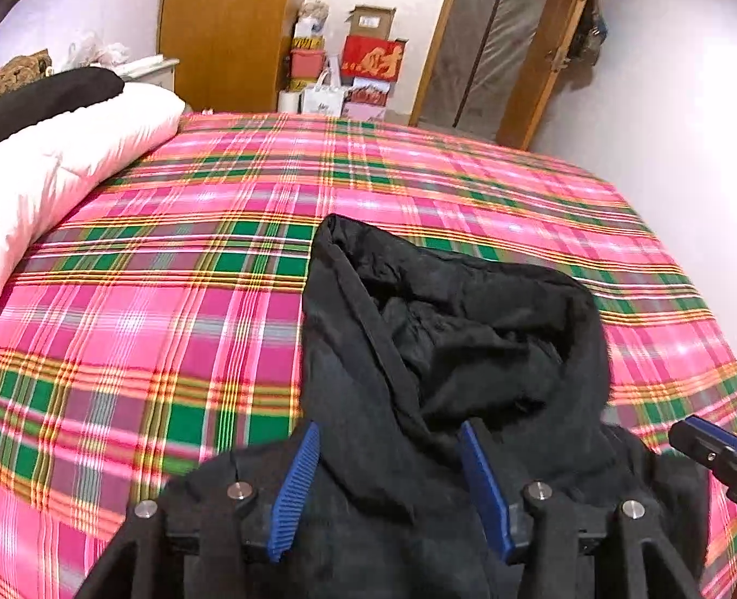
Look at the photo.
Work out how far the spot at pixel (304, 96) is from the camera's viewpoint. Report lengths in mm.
1764 millimeters

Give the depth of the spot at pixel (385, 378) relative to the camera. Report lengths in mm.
233 millimeters

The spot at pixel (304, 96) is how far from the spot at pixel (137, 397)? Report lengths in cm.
204.8 centimeters

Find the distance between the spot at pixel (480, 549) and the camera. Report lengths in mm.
173 millimeters

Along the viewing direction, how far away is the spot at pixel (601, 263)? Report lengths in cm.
53.6 centimeters

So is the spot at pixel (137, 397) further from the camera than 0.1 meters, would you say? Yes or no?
yes

